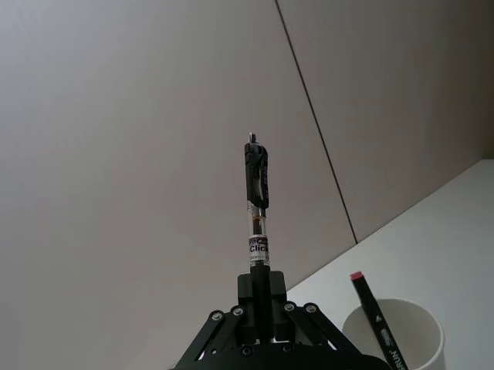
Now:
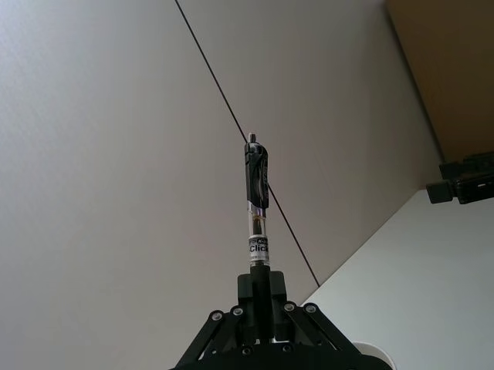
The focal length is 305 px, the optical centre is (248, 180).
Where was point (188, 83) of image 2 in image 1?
[251, 14]
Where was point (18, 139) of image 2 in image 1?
[81, 59]
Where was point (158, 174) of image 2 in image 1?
[212, 110]
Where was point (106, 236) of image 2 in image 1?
[159, 165]
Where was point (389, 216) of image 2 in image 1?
[443, 184]
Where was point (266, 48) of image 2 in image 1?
out of view
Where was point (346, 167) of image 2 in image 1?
[406, 125]
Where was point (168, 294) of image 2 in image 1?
[211, 228]
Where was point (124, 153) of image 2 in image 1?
[181, 84]
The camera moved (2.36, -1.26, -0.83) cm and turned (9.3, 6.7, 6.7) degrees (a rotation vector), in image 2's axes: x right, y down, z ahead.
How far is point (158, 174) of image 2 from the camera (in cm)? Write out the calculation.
In image 1: (212, 110)
Lens distortion: small
With the camera's turn undone = (212, 110) rotated by (-9.3, -6.7, -6.7) degrees = (171, 166)
Shift in x = 171 - 158 = 13 px
Pixels from centre = 171 - 248 = -77 px
Depth = (focal length · move right - pixels from centre · move ahead) / shift = (305 · 2.36 - (-77) · (-0.83)) / 13 = (719.8 - 63.91) / 13 = 655.89 / 13 = 50.5 cm
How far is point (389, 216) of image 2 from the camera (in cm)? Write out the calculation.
In image 1: (443, 184)
Lens distortion: small
With the camera's turn undone = (443, 184) rotated by (-9.3, -6.7, -6.7) degrees = (400, 212)
Shift in x = 400 - 389 = 11 px
Pixels from centre = 400 - 248 = 152 px
Depth = (focal length · move right - pixels from centre · move ahead) / shift = (305 · 2.36 - 152 · (-0.83)) / 11 = (719.8 - (-126.16)) / 11 = 845.96 / 11 = 76.9 cm
